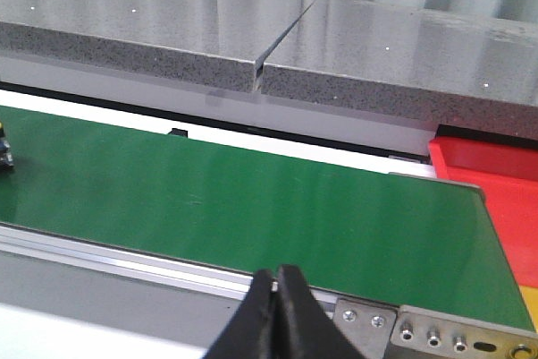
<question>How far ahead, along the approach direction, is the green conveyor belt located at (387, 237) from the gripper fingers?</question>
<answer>16.6 cm forward.</answer>
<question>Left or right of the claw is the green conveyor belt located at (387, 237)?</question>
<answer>That's right.</answer>
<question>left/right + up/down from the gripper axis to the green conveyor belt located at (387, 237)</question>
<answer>Move 7.3 cm right and 6.8 cm down.</answer>
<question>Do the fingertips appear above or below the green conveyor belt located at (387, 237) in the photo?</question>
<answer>In the photo, the fingertips are below the green conveyor belt located at (387, 237).</answer>
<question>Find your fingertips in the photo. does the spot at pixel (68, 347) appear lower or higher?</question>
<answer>The spot at pixel (68, 347) is lower in the photo.</answer>
